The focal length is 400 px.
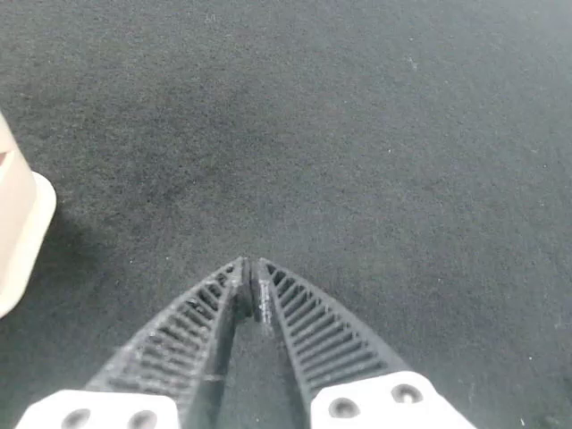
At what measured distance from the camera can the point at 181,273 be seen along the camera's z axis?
7.33 inches

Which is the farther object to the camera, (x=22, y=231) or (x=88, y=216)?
(x=88, y=216)

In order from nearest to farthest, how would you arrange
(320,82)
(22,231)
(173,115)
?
(22,231) → (173,115) → (320,82)

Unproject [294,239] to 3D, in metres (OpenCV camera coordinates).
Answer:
(0.007, 0.016, 0.206)

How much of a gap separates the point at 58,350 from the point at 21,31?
184 mm

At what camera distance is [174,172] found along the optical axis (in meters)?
0.210

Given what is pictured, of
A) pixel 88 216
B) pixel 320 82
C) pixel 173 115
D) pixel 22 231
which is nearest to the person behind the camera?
pixel 22 231

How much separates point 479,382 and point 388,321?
5.0 cm

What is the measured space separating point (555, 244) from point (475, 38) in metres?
0.175

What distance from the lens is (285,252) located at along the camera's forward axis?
0.201 m

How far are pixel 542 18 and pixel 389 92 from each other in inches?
7.89

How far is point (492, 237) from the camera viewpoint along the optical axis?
0.760 ft

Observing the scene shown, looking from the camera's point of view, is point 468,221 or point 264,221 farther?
point 468,221

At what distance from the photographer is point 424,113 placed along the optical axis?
0.269m

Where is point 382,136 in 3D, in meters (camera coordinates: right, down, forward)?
(0.063, -0.045, 0.252)

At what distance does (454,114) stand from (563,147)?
8.1 centimetres

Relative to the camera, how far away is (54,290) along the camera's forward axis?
0.172m

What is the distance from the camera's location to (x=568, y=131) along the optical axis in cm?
29.0

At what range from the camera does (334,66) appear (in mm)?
273

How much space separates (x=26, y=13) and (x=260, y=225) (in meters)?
0.191

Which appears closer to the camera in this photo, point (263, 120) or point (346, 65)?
point (263, 120)

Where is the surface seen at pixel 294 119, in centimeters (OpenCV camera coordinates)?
(0.8, -5.4, 24.4)

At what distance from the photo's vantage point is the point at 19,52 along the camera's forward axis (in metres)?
0.226
